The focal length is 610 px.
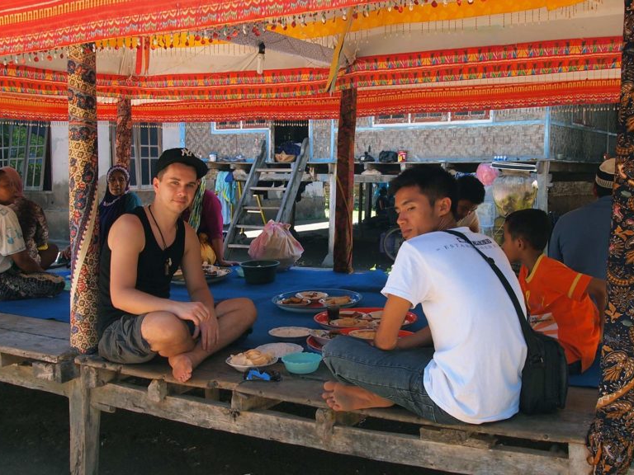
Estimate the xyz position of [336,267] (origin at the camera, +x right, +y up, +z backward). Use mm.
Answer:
(206, -317, -6446)

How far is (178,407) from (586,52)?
4.15 m

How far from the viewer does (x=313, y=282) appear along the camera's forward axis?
577cm

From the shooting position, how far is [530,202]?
1087 centimetres

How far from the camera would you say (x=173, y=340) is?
3.06 metres

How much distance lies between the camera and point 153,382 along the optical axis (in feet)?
10.4

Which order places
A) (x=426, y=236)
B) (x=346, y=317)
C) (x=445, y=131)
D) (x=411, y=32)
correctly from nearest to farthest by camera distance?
(x=426, y=236) → (x=346, y=317) → (x=411, y=32) → (x=445, y=131)

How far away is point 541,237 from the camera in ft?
10.5

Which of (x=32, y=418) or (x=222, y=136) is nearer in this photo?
(x=32, y=418)

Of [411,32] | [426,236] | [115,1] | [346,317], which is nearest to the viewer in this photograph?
[426,236]

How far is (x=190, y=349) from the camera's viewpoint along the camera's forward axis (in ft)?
10.5

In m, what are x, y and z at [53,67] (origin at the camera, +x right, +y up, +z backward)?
(-2.59, 1.68, -6.09)

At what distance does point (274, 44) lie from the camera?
4.96 meters

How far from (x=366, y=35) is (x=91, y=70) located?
2455mm

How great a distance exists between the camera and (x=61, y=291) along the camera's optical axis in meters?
5.28

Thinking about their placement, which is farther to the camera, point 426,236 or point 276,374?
point 276,374

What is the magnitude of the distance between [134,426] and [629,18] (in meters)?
3.92

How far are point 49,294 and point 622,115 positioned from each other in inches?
175

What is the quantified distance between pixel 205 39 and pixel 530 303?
3191 mm

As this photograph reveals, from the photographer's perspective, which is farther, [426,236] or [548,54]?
[548,54]

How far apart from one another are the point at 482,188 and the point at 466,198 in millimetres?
154

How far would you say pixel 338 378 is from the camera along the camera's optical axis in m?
2.76

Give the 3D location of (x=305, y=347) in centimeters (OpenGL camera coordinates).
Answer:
(-7, -66, -366)
